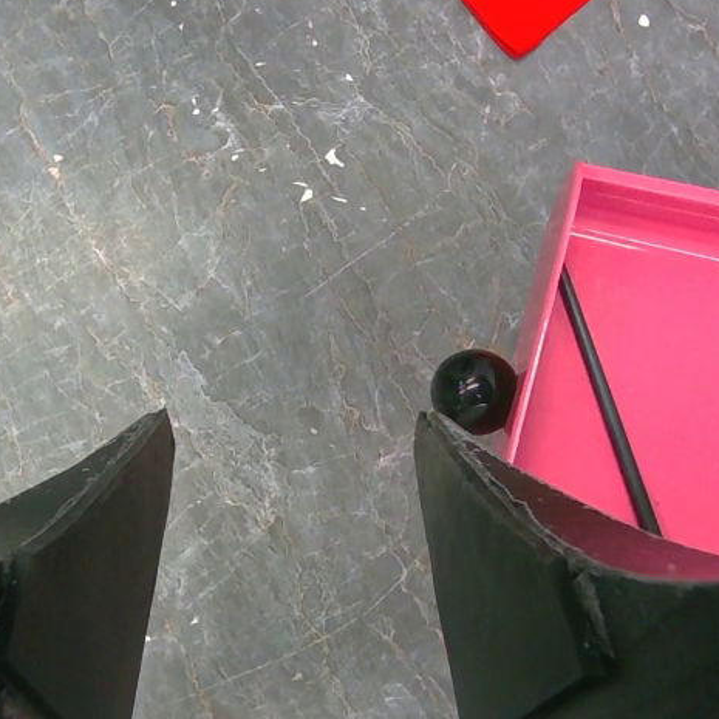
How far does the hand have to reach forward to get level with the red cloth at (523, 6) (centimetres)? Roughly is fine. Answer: 30 centimetres.
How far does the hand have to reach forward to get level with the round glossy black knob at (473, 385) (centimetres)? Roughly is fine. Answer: 5 centimetres.
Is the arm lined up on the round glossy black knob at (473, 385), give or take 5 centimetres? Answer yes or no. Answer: No.
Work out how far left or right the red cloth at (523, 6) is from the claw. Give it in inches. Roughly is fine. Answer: 5 inches right.
